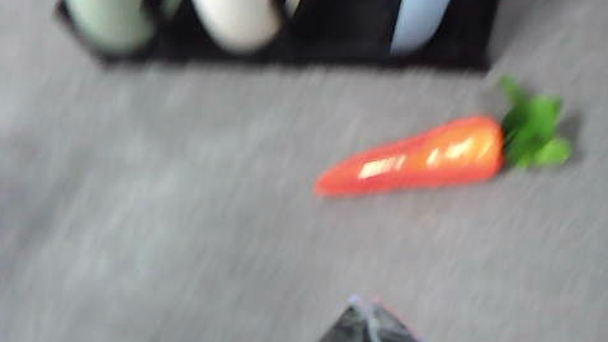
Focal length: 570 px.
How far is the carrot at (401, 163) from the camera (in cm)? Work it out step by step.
Actual span ≈ 13.5 cm
Opposite edges: (318, 180), (503, 143)
Span in the image = sqrt((503 - 318)^2 + (180 - 143)^2) = 189 px
Distance from the camera = focal length * actual span / span in the image = 570 * 13.5 / 189 = 40.7 cm
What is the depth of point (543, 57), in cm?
43.8
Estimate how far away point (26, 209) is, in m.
0.517
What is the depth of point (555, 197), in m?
0.377
